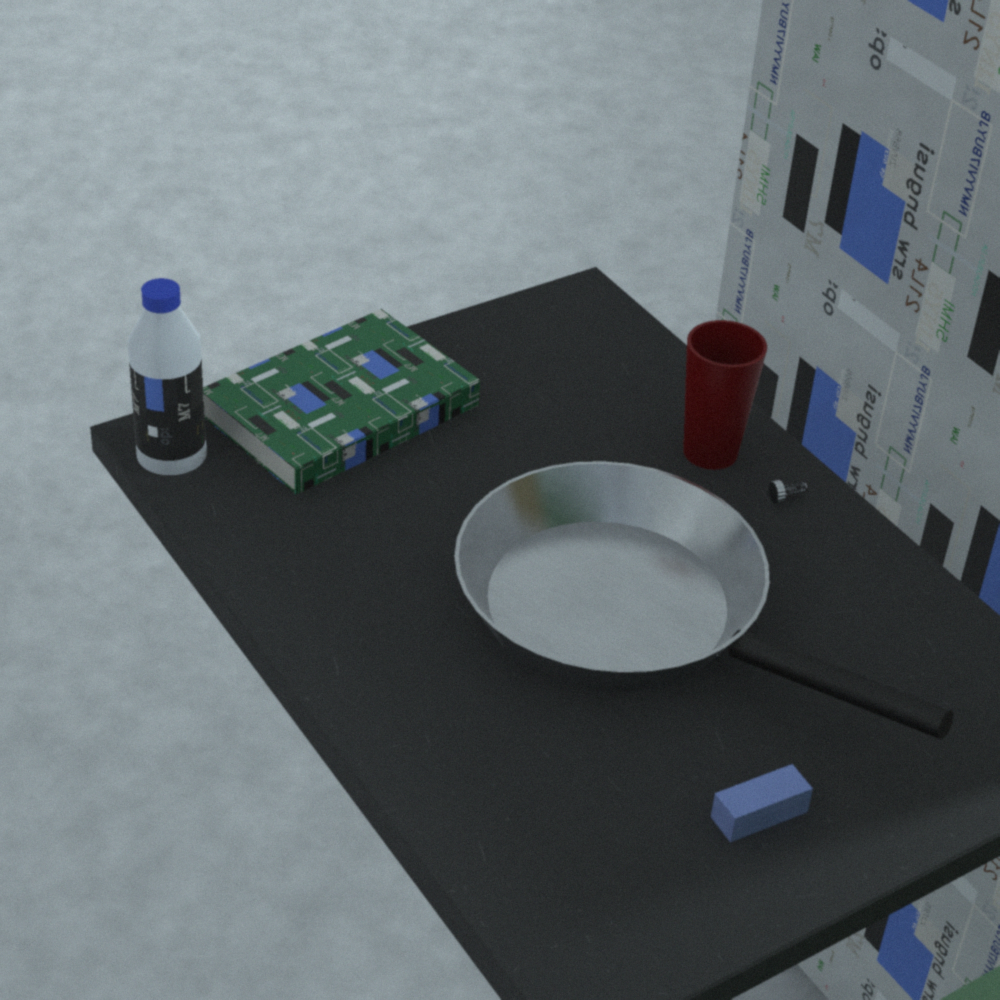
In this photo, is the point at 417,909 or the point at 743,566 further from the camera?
the point at 417,909

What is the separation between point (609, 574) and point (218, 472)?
0.338m

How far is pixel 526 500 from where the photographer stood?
1589 mm

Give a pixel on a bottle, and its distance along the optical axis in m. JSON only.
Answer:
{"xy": [166, 383], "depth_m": 1.575}

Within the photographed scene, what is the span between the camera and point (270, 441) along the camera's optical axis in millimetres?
1632

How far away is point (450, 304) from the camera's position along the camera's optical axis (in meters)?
3.363

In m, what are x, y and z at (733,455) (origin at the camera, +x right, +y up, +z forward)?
(0.197, 0.037, 1.675)

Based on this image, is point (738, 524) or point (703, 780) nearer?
point (703, 780)

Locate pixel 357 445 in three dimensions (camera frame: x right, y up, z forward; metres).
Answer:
(-0.118, 0.045, 1.645)

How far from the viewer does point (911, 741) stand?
56.98 inches

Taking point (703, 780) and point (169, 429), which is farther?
point (169, 429)

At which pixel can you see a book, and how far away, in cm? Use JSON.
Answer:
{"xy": [339, 399], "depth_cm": 168.1}

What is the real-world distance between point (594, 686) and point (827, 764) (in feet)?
0.581

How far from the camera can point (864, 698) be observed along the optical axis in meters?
1.396

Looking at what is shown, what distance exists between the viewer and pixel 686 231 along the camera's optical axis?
3.579 metres

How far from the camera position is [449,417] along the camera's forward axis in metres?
1.710

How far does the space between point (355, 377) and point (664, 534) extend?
1.007 ft

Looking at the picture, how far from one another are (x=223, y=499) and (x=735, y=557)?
41.5cm

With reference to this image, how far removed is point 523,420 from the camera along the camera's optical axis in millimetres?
1716
